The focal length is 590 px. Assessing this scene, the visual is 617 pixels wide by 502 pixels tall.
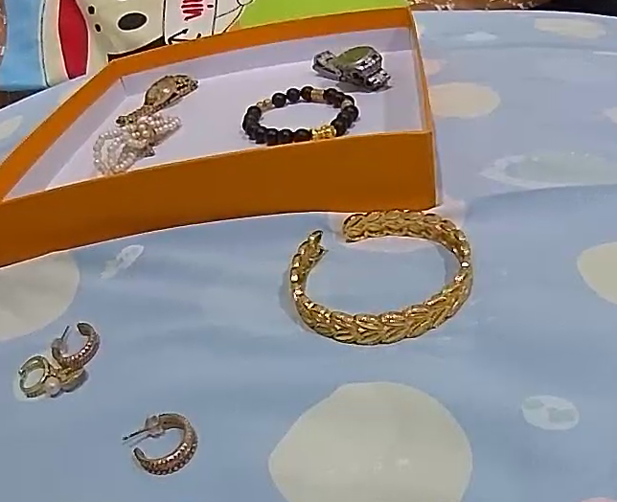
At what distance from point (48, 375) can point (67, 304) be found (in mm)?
37

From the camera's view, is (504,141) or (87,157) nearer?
(504,141)

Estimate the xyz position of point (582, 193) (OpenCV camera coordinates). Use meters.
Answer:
(0.103, -0.025, 0.209)

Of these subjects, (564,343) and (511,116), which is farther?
(511,116)

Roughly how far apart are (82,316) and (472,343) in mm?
138

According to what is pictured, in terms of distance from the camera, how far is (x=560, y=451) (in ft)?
0.41

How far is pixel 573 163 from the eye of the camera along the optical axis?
23.0 cm

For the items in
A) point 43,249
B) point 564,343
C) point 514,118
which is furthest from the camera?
point 514,118

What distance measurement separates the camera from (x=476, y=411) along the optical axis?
0.14 meters

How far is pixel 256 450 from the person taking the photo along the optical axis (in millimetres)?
145

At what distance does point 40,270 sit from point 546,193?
0.673 feet

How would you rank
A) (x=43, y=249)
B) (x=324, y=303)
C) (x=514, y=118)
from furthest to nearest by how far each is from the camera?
(x=514, y=118) > (x=43, y=249) > (x=324, y=303)

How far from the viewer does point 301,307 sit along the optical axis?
0.596 ft

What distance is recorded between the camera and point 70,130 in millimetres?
343

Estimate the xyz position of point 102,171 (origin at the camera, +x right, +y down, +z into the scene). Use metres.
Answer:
(-0.111, -0.047, 0.310)

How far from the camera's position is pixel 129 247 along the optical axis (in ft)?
0.74

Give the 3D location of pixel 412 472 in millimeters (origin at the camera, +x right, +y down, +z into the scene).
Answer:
(24, 51, 131)

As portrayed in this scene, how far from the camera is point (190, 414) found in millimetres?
160

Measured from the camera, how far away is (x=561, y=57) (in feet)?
1.09

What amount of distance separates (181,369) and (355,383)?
55mm

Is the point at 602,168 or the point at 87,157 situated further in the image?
the point at 87,157

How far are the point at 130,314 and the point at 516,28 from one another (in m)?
0.34

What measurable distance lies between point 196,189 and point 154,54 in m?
0.23
